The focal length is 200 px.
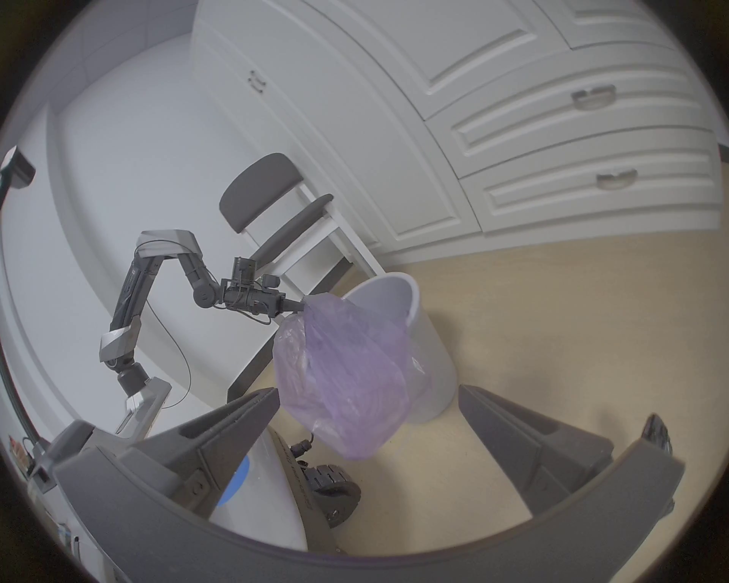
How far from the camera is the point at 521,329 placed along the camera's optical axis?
1.124 ft

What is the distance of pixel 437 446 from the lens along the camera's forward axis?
0.285 metres

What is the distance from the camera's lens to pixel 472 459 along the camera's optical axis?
23.1cm

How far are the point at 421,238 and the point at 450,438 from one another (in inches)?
25.46

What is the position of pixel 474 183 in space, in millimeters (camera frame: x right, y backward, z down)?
(299, -453, -294)

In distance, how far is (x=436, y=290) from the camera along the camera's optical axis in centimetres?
62.9

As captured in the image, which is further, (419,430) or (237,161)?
(237,161)

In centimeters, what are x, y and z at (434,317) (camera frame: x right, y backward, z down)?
(20.5, -54.8, 7.3)

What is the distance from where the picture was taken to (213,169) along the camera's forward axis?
2.691 ft

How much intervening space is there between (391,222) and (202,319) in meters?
1.100

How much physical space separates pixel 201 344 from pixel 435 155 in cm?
136.2

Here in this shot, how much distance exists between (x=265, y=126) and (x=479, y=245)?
104.6 cm

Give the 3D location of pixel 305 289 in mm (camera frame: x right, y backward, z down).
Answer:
(-381, -1260, -18)

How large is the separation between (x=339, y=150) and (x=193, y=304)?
105.8 cm

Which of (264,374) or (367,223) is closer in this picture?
(367,223)

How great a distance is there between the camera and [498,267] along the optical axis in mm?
513

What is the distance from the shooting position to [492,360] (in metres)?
0.344

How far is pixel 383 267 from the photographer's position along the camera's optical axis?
1.044 meters

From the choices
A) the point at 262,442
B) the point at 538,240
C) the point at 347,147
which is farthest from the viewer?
the point at 347,147

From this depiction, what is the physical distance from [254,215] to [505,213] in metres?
0.935

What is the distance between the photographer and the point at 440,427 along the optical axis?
31.1 cm

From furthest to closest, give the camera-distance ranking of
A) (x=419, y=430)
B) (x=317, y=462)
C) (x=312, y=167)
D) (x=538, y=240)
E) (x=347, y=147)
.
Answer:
(x=312, y=167)
(x=347, y=147)
(x=538, y=240)
(x=317, y=462)
(x=419, y=430)

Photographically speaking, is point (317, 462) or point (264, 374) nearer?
point (317, 462)
